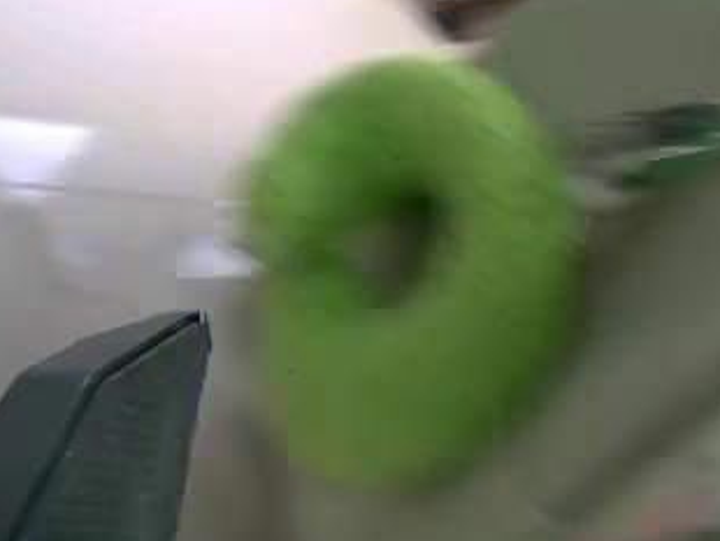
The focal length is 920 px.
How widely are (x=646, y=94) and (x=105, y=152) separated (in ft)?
0.574

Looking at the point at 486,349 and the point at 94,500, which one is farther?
the point at 486,349

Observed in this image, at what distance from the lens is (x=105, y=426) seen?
0.074 metres

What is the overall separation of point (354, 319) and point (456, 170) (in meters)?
0.032

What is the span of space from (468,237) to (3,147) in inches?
6.03

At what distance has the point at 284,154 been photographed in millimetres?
162

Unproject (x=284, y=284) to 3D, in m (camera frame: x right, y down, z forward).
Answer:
(-0.013, 0.002, 0.164)

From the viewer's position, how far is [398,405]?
149 millimetres

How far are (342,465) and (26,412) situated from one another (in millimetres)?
91

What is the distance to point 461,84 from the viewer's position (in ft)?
0.501

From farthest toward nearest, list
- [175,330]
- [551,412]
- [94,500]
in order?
[551,412]
[175,330]
[94,500]

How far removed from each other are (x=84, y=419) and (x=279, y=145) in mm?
99

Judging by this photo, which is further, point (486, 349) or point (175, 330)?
point (486, 349)

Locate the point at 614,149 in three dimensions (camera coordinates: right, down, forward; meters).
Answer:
(0.042, -0.020, 0.147)

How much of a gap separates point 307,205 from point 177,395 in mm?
74

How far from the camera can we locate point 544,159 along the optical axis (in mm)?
147

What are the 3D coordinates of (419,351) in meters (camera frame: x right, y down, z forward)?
(0.010, 0.013, 0.147)

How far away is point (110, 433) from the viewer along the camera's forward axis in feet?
0.246

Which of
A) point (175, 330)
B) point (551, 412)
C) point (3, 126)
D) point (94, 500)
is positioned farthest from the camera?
point (3, 126)

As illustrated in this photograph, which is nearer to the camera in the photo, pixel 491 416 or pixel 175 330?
pixel 175 330

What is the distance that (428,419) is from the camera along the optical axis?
14.8 centimetres

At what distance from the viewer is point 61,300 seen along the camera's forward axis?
0.223 m

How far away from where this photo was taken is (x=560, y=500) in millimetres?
137
